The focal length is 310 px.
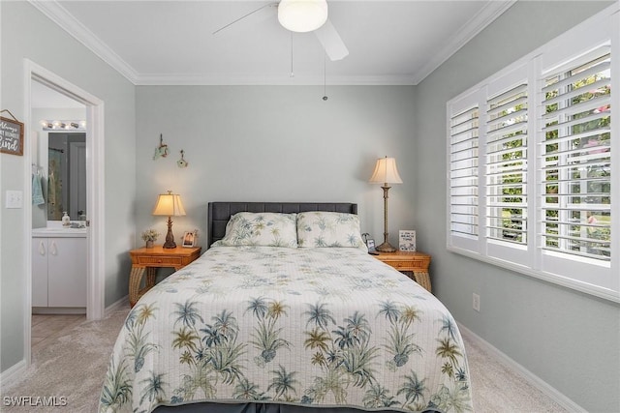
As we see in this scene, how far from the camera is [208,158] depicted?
374 cm

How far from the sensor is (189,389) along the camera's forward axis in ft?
4.86

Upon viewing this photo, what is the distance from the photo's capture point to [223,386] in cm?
149

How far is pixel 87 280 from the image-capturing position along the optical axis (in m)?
3.10

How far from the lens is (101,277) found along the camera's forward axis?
10.2 feet

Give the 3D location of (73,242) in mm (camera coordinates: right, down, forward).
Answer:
(-2470, 374, 3211)

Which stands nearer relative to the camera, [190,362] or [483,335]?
[190,362]

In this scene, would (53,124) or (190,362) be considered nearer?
(190,362)

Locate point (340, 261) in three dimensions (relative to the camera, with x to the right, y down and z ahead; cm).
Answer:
(24, 44, 243)

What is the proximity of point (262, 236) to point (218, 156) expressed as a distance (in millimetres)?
1268

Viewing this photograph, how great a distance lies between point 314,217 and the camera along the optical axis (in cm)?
332

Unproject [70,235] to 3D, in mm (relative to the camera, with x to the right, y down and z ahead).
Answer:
(-2502, 303, 3213)

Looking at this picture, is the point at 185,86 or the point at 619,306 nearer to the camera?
the point at 619,306

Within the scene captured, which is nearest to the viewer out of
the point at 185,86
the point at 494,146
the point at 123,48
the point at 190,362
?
the point at 190,362

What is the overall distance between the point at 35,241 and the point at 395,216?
13.0ft

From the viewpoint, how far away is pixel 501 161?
7.68 feet

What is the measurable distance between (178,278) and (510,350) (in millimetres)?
2345

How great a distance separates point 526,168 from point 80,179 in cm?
478

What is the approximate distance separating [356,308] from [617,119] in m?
1.55

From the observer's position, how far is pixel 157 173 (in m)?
3.74

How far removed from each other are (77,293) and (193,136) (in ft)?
6.87

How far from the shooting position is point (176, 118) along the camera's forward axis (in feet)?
12.3

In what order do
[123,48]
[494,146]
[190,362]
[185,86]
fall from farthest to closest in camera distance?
[185,86]
[123,48]
[494,146]
[190,362]
